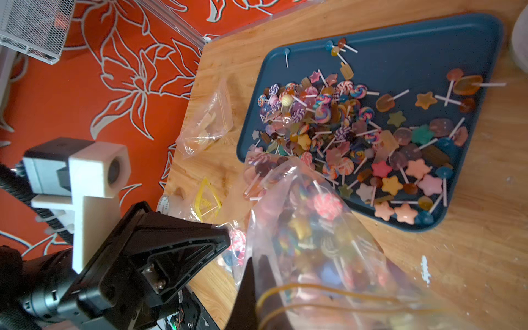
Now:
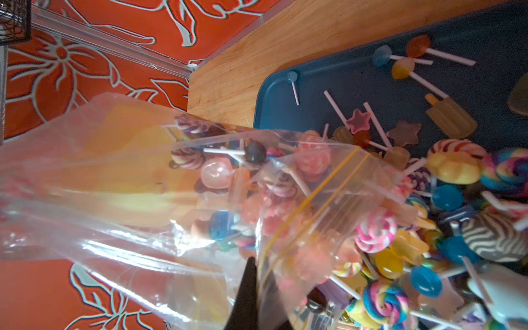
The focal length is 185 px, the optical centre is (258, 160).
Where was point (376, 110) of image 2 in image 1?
[323, 69]
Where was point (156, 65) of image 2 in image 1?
[179, 29]
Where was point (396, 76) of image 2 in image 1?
[332, 54]
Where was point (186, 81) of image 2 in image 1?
[198, 49]
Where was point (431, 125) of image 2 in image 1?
[340, 74]
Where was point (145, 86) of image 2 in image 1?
[166, 42]
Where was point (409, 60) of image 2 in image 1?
[337, 48]
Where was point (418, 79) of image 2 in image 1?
[339, 56]
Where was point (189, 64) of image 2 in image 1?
[204, 37]
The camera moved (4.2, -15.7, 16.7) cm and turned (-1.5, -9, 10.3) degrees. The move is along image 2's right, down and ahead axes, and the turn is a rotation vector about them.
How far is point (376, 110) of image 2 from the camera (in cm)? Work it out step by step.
Same point in image 1: (323, 69)
Lens distortion: small, but non-square pixels can throw off triangulation
Depth by eye ≈ 16.6 cm
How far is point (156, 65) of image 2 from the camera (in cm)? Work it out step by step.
Same point in image 1: (179, 29)
Lens distortion: small, but non-square pixels can throw off triangulation
Depth by eye ≈ 54.8 cm
